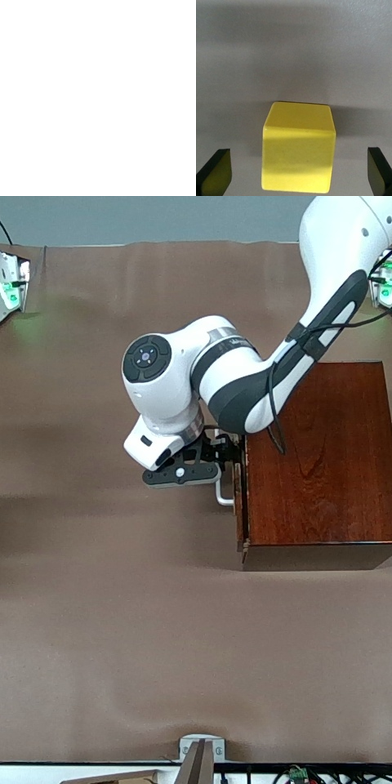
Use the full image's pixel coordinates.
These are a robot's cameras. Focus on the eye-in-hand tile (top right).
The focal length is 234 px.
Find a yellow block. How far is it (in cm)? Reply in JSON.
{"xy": [299, 154], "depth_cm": 16.0}
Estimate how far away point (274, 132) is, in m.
0.157
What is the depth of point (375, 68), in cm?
19.6
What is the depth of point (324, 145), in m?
0.159
